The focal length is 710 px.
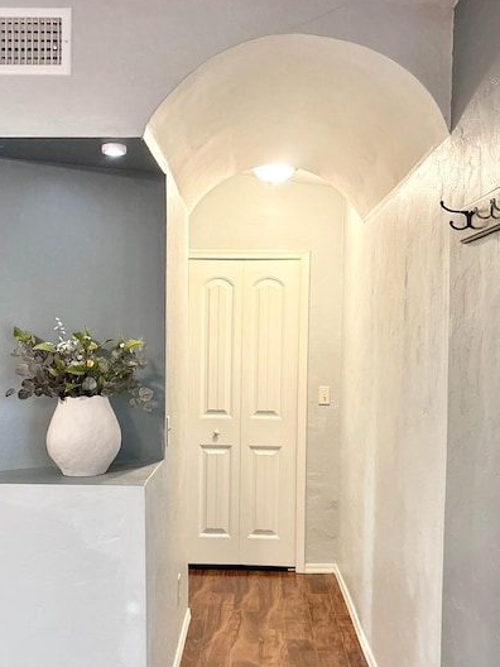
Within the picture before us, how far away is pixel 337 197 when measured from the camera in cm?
447

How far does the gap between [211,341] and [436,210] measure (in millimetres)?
2335

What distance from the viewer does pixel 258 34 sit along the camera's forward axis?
6.98 ft

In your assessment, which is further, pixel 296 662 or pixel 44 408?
pixel 296 662

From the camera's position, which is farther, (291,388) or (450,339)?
(291,388)

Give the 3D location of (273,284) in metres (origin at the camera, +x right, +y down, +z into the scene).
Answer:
(0.14, -0.29, 4.43)

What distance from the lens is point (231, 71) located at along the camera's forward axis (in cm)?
227

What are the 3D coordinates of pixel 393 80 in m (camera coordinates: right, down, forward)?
(0.42, -0.75, 2.23)

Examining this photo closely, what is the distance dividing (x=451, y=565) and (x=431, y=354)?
2.10 feet

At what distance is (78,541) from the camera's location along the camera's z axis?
6.89 feet

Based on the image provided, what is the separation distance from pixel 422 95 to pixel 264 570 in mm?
3139

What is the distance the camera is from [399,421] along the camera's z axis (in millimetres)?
2639

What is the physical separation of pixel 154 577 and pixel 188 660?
1018 mm

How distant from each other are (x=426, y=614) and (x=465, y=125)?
142 cm

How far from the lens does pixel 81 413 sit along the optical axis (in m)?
2.20

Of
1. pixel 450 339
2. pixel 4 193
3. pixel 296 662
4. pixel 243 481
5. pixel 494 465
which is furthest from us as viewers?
pixel 243 481

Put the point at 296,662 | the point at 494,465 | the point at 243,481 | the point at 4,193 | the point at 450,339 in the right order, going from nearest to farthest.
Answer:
the point at 494,465 → the point at 450,339 → the point at 4,193 → the point at 296,662 → the point at 243,481

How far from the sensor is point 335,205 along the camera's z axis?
14.6 ft

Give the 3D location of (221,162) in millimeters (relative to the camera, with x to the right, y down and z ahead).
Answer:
(-126, -730, 3142)

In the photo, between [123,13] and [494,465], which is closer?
[494,465]

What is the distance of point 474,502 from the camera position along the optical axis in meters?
1.78

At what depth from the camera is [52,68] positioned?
83.1 inches

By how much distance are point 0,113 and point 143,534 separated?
51.9 inches
